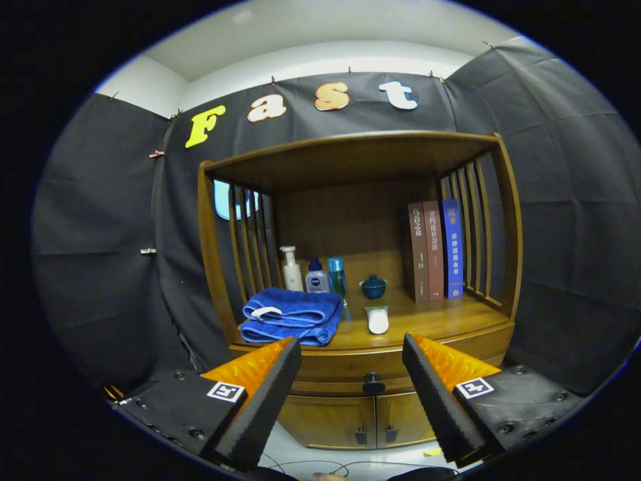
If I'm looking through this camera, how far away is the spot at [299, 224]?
about 70.7cm
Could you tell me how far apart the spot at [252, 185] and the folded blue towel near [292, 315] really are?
about 36.6cm
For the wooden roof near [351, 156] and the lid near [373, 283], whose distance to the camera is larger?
the lid
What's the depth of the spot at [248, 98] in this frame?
about 104.9cm
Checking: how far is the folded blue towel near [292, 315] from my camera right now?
about 38.4cm
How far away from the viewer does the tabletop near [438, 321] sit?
about 34.7cm
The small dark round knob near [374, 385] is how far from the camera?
about 27.0cm
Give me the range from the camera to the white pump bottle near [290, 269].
about 56.5cm
